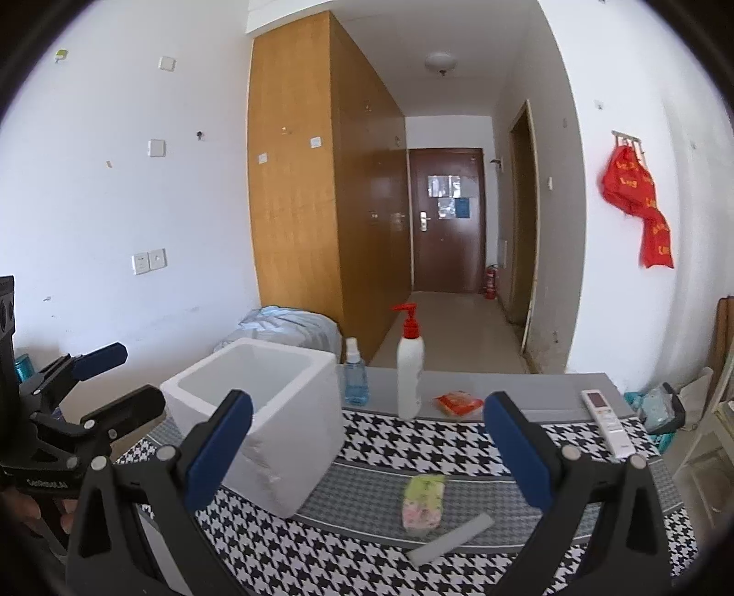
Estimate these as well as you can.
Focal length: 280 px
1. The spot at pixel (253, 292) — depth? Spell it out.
One hundred sixty-six centimetres
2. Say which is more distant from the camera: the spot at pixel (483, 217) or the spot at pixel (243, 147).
The spot at pixel (483, 217)
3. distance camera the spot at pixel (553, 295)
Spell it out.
One hundred forty-five centimetres
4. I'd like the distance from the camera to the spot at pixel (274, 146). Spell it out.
One hundred thirty-seven centimetres
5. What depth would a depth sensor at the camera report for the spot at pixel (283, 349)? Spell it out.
Thirty-eight centimetres
